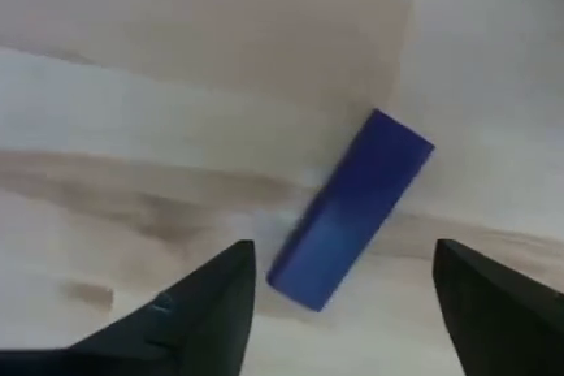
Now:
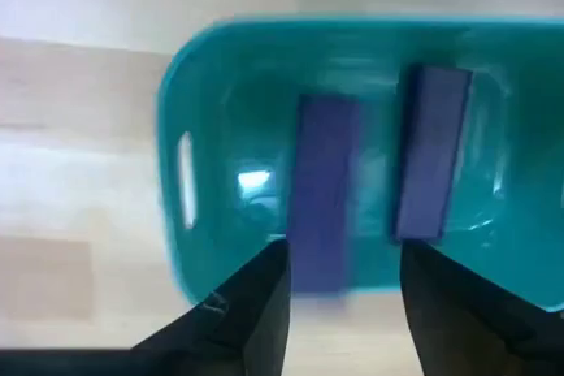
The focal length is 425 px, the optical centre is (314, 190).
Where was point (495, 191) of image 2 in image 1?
out of view
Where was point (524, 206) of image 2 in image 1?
out of view
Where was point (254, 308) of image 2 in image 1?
on the gripper
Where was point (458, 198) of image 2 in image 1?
out of view
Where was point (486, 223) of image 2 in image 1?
out of view
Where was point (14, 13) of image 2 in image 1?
out of view
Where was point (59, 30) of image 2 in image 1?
out of view
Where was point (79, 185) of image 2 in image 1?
out of view
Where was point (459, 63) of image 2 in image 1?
out of view
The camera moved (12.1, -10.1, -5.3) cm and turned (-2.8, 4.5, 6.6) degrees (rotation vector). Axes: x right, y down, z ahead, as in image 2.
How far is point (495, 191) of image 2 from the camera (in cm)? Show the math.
Match in image 1: out of view, so can't triangulate
Depth by eye ≈ 20.0 cm
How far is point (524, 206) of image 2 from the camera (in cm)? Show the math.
Match in image 1: out of view, so can't triangulate
Depth by eye ≈ 18.8 cm
